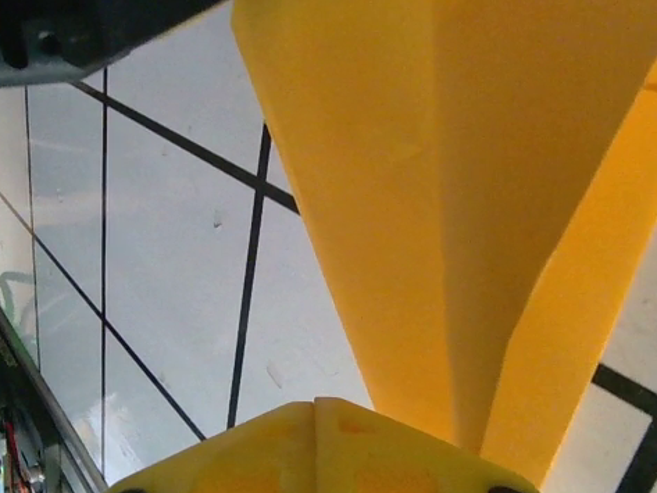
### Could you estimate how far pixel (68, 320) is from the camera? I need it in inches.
11.2 in

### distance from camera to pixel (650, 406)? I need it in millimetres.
85 mm

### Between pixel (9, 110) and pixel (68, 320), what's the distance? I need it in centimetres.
12.7 cm

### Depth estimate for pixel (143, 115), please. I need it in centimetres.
18.4 cm

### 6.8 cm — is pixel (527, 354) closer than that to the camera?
nope

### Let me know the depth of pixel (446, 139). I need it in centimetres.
9.4 cm

